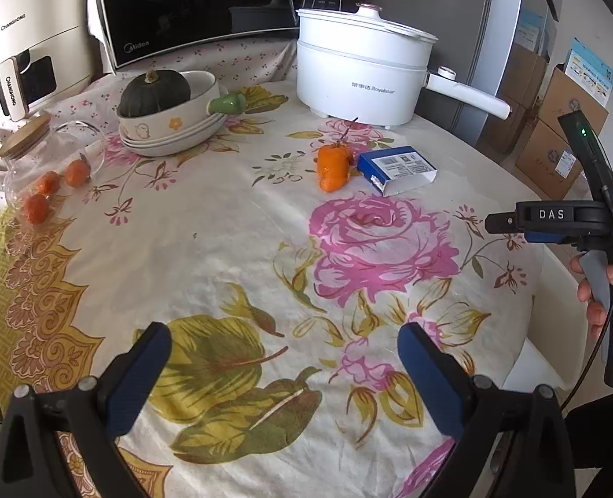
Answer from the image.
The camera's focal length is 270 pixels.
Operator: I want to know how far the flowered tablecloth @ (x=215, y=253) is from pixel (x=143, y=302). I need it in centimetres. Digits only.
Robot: 8.0
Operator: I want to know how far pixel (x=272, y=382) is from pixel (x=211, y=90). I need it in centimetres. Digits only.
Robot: 33.1
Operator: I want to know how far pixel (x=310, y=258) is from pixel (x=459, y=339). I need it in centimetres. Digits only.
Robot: 15.4
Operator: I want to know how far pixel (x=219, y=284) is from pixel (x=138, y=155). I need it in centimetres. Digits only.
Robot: 25.2
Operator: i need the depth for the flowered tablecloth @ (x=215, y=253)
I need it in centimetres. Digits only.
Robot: 23.6
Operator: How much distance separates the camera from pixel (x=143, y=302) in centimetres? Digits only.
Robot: 19.7
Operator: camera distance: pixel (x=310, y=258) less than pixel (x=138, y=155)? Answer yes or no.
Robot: Yes.
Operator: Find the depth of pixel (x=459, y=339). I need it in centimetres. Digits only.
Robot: 19.8
